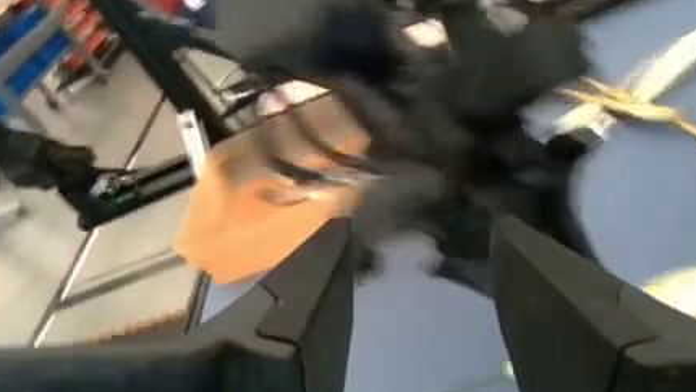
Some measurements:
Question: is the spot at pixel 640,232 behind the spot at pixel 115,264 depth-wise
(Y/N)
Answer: N.

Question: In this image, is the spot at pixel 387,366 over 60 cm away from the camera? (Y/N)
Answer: N.

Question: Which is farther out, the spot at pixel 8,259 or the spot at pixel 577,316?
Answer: Given the spot at pixel 8,259 and the spot at pixel 577,316, the farther one from the lens is the spot at pixel 8,259.

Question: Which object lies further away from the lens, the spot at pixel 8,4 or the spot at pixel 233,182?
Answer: Looking at the spot at pixel 8,4 and the spot at pixel 233,182, the one further back is the spot at pixel 8,4.

